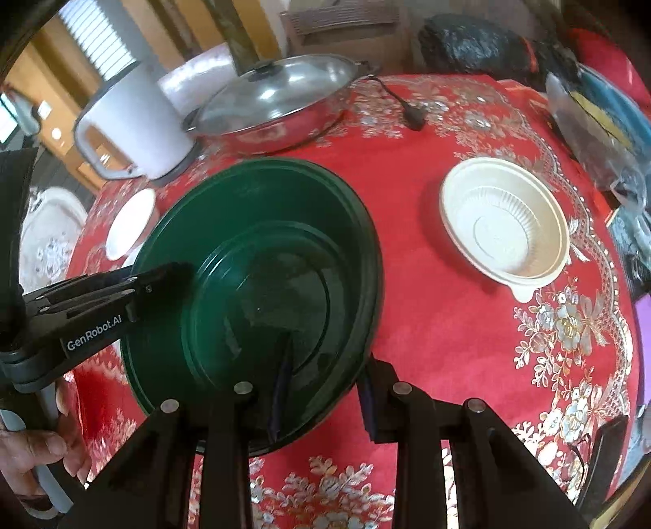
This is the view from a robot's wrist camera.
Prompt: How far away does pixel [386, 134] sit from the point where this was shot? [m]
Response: 0.315 m

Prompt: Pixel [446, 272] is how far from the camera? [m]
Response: 0.225 m

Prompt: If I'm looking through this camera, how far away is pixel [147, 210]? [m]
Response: 0.347 m

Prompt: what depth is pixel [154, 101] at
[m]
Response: 0.271 m

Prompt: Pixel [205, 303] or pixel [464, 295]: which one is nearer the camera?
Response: Pixel [205, 303]

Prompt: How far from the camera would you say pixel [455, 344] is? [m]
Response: 0.199 m

